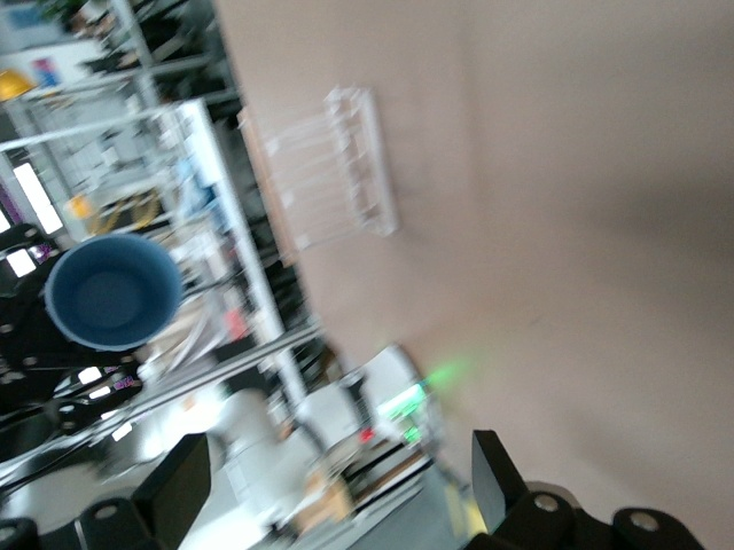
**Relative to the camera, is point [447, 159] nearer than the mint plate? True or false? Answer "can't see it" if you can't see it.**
can't see it

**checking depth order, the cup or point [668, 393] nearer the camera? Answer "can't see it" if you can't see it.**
cup

